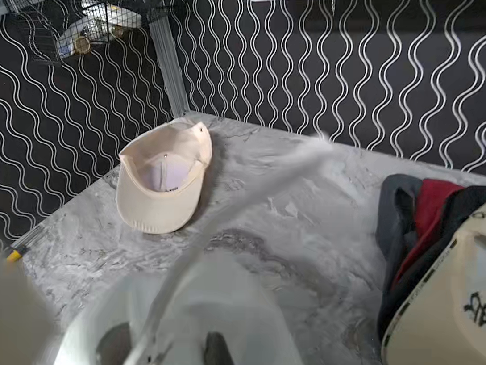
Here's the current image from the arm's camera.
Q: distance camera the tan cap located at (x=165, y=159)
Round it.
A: 76 centimeters.
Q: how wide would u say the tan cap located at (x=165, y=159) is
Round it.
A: Roughly 18 centimeters.
